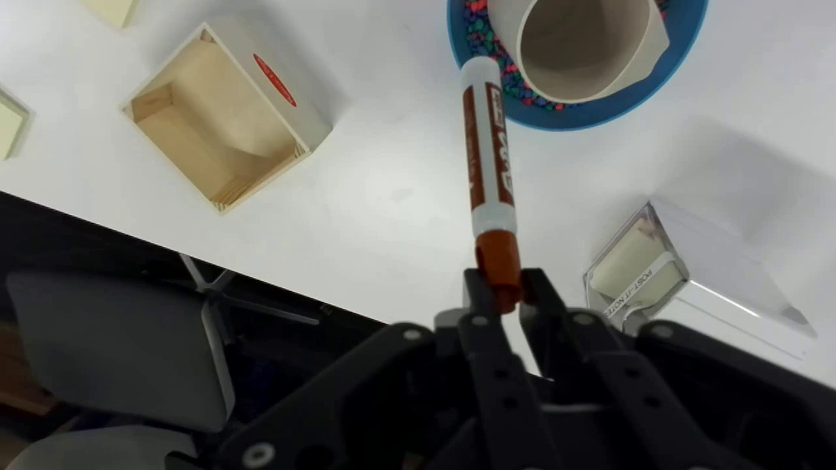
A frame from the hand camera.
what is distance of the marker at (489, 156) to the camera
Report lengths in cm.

18.6

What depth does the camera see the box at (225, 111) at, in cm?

48.9

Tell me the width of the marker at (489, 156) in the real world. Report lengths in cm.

1.6

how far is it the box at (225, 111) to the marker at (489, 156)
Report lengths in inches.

15.3

